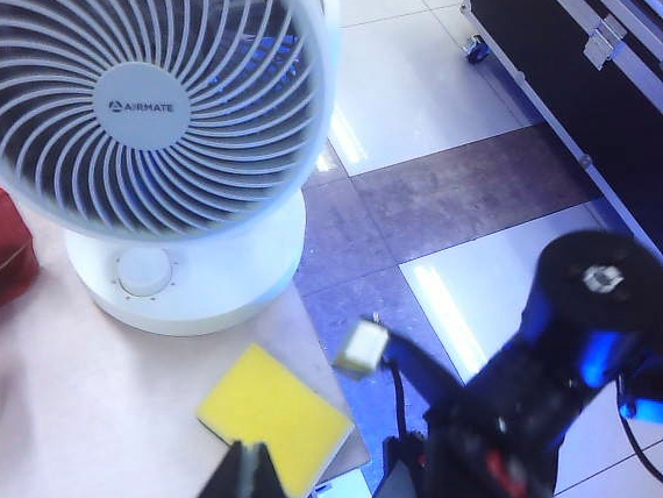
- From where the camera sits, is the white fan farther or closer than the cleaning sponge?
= closer
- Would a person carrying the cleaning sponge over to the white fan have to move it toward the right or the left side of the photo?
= left
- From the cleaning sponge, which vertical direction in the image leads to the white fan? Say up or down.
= up
